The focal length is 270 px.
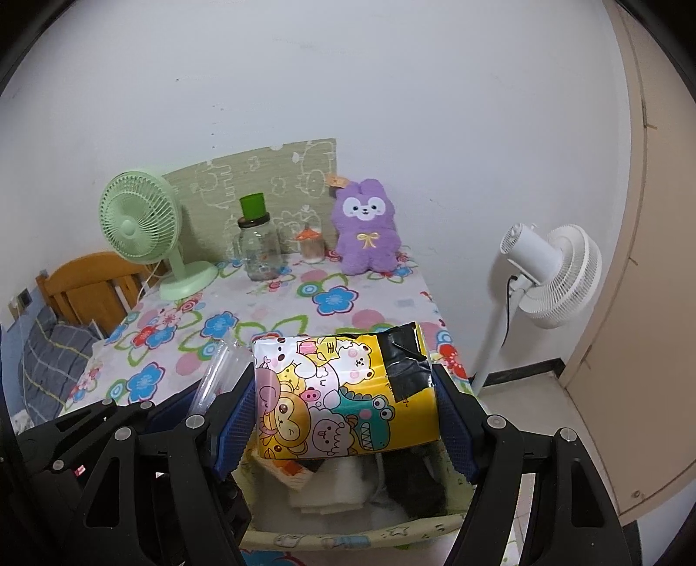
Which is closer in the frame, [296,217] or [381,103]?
[381,103]

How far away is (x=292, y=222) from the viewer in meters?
0.65

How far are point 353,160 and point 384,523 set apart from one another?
0.65m

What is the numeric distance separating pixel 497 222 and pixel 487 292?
0.23 meters

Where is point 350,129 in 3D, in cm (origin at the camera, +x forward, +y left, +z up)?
(52.3, -1.1, 38.2)

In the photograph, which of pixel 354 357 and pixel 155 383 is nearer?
pixel 354 357

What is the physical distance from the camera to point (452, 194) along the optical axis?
1.989 feet

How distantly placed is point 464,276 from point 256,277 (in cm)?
57.5

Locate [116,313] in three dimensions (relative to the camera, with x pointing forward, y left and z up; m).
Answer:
(0.750, 0.880, -0.057)

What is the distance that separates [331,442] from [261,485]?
18.7cm

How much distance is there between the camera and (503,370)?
103.0 centimetres

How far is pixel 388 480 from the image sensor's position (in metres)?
0.19

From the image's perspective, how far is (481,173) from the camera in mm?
570

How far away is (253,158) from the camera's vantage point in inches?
21.65

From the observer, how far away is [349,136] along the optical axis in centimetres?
53.3

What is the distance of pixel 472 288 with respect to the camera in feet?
2.50

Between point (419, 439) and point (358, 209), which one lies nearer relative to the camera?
point (419, 439)
